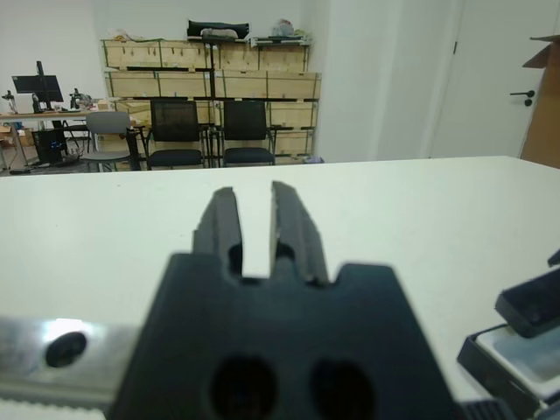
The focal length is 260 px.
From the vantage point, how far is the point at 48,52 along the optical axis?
281.0 cm

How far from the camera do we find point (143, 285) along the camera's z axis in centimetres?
24.3

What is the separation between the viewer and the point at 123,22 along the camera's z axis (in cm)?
277.7

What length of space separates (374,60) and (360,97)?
1.027 ft

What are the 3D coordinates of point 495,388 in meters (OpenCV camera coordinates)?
(0.137, 0.107, 0.148)

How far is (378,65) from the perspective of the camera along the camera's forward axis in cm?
229.9

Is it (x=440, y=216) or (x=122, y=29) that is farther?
(x=122, y=29)

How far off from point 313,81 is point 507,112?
162.0 centimetres

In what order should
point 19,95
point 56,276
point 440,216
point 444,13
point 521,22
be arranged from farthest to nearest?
point 19,95
point 444,13
point 521,22
point 440,216
point 56,276

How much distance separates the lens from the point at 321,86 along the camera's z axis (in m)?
2.566

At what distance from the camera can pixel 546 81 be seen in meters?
1.420

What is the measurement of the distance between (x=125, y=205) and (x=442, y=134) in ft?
8.507

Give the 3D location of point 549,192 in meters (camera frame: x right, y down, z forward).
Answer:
(0.554, -0.039, 0.487)

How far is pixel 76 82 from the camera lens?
2.962 m

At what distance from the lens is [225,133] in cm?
246.6

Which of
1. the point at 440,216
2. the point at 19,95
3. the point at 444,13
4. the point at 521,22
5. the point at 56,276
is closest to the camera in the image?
the point at 56,276

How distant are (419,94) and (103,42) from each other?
310.8 centimetres

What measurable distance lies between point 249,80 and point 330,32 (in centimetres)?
86.3

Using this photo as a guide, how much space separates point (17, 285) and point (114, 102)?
2.895 meters

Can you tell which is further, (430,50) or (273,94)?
(273,94)

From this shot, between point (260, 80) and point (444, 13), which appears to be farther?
point (260, 80)

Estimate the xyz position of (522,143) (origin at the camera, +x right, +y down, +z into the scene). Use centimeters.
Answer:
(166.2, -44.0, 163.1)

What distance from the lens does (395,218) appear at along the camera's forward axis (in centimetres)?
37.9
